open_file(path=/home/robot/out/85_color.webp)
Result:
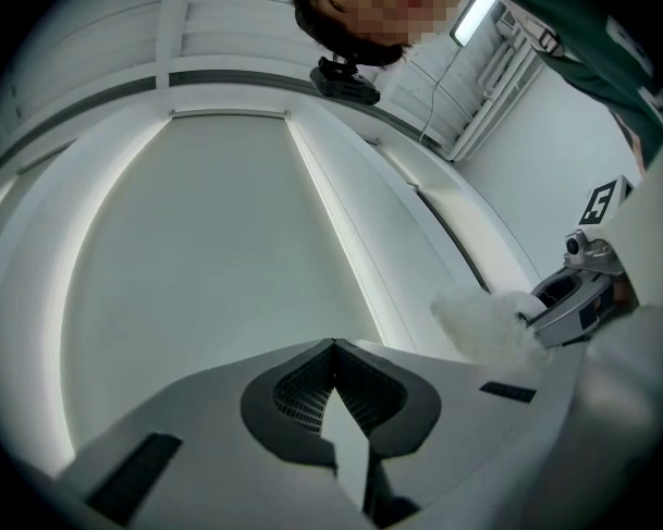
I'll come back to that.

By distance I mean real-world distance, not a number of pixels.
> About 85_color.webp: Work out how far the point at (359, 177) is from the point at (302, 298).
33.2 centimetres
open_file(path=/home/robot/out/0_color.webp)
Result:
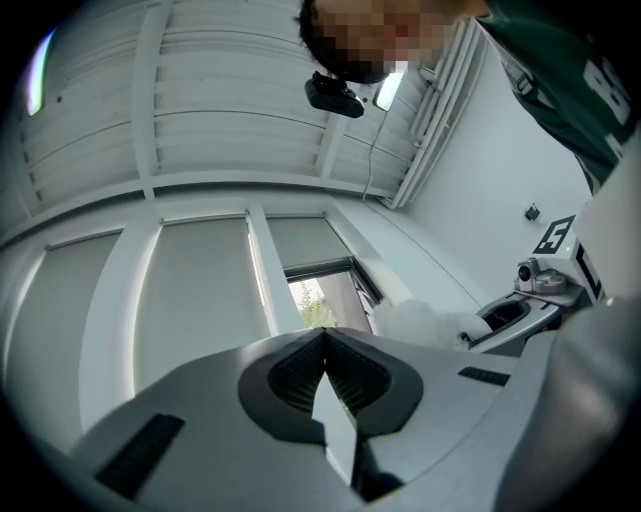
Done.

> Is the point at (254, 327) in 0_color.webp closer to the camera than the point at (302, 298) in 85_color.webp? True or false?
false
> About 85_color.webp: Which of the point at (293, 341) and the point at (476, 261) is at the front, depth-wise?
the point at (293, 341)
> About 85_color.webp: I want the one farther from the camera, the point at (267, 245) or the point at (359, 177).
the point at (359, 177)
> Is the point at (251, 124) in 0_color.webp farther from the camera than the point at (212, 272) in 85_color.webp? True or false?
true
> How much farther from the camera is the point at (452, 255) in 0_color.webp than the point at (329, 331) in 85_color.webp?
140.5 centimetres
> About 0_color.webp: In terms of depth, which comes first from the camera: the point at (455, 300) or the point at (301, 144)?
the point at (455, 300)
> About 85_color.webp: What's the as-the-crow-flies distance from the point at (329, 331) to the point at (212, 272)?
23.9 centimetres
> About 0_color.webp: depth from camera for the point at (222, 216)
114.3 centimetres
